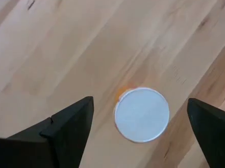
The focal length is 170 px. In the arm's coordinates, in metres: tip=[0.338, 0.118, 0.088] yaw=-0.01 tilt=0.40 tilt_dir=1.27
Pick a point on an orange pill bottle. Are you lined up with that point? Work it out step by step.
Orange pill bottle: at (142, 114)
Where the gripper would land: (137, 102)
Gap right in the image ≈ 0.004 m
Gap up in the image ≈ -0.010 m
Image right, in the arm's axes = (cos(yaw), sin(yaw)) = (cos(-0.01), sin(-0.01)) = (1.000, -0.010)
Image up, in the arm's axes = (-sin(yaw), cos(yaw)) = (0.010, 1.000)
Move = gap right × image right + gap up × image up = 0.004 × (1.000, -0.010) + (-0.010) × (0.010, 1.000) = (0.004, -0.010) m
Target = tip + move = (0.338, 0.118) + (0.004, -0.010) = (0.342, 0.108) m
Distance to move = √(0.004² + (-0.010)²) = 0.011 m
Lined up (within 0.02 m)? 0.011 < 0.02, so yes
